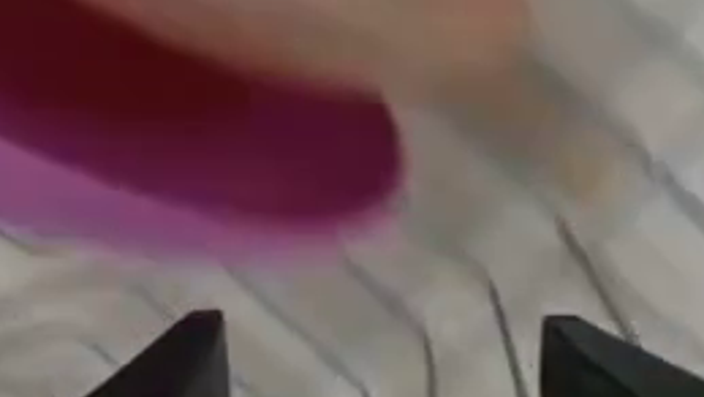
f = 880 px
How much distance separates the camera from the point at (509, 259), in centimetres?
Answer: 28.1 centimetres
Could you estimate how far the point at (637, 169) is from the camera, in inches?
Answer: 10.6 inches
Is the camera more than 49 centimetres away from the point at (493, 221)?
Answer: No
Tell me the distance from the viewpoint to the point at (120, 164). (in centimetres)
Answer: 13.6 centimetres
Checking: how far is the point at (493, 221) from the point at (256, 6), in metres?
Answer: 0.147 metres
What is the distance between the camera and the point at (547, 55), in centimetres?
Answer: 26.8 centimetres
